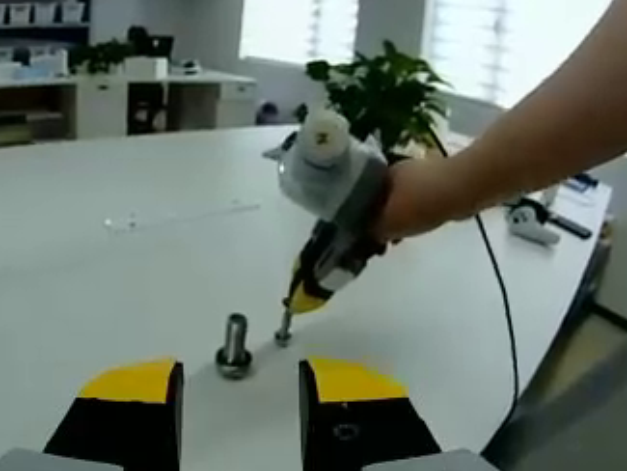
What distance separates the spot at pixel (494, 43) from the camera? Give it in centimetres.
223.4 centimetres

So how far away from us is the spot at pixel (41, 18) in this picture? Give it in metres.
3.918 metres

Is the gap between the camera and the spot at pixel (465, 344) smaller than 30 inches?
yep

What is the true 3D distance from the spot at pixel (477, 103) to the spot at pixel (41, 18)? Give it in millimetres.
5256 millimetres

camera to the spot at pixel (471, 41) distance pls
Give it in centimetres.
235.4 centimetres

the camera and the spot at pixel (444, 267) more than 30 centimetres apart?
yep

